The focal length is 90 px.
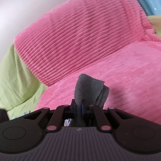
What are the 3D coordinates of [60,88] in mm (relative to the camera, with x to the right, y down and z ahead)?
(-112, 46, 514)

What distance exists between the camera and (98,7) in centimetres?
40.4

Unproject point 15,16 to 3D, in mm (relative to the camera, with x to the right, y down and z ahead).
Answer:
(-595, -586, 523)

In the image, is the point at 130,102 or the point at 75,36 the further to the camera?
the point at 75,36

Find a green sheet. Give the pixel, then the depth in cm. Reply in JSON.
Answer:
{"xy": [10, 76], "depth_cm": 63.0}

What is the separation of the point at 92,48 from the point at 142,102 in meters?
0.404

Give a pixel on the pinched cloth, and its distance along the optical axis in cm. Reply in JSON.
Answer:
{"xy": [89, 86], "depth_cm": 18.4}

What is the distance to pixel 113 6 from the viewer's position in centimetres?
39.5

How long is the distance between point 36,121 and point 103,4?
61.6 centimetres

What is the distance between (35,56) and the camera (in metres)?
0.524

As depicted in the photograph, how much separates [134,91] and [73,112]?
8.58 inches

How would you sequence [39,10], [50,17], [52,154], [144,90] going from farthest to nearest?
[39,10]
[50,17]
[144,90]
[52,154]

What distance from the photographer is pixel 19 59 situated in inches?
21.84

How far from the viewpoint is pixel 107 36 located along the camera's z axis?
0.473m

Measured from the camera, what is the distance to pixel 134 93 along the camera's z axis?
232mm

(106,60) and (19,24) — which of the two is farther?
(19,24)

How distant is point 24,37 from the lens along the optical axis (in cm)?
47.7

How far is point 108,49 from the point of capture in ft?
1.665

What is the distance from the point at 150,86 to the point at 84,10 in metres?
0.505
